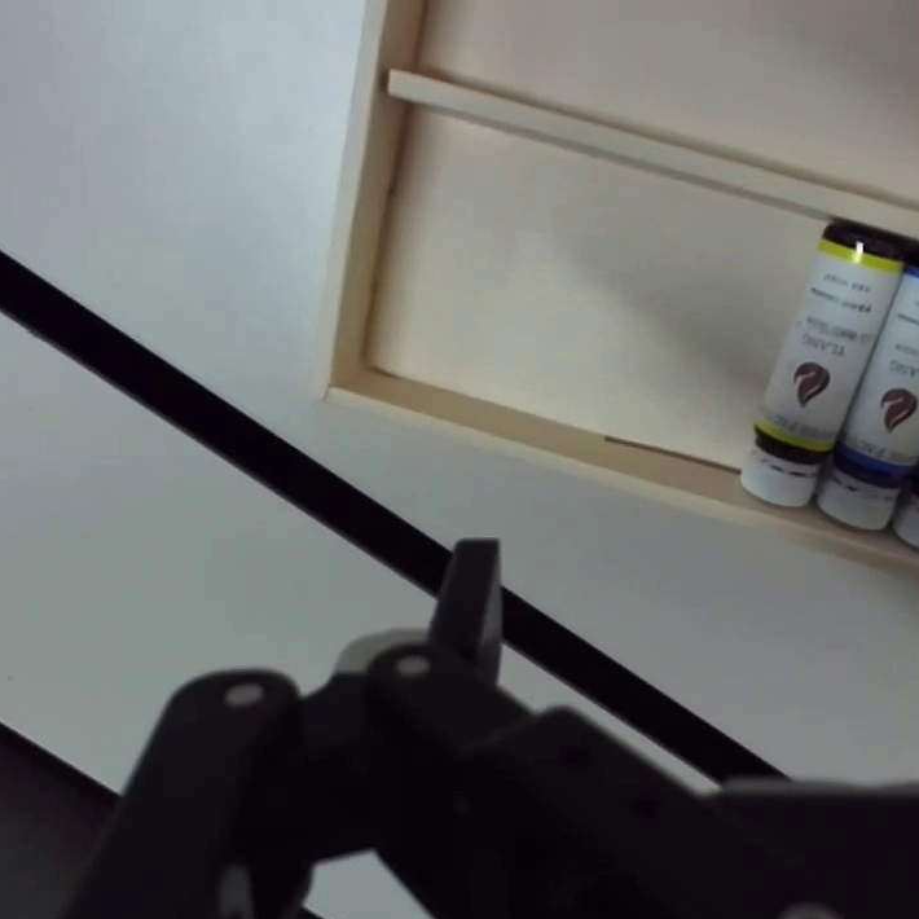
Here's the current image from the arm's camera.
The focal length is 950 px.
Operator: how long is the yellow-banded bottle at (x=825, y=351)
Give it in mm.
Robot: Approximately 77mm.
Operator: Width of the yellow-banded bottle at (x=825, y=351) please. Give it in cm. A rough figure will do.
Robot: Looks like 2cm.
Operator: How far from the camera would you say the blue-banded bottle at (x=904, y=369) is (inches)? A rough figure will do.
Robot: Looks like 10in.
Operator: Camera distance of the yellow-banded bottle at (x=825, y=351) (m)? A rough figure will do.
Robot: It's 0.26m away.
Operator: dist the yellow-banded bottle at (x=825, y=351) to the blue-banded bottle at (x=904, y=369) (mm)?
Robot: 22mm
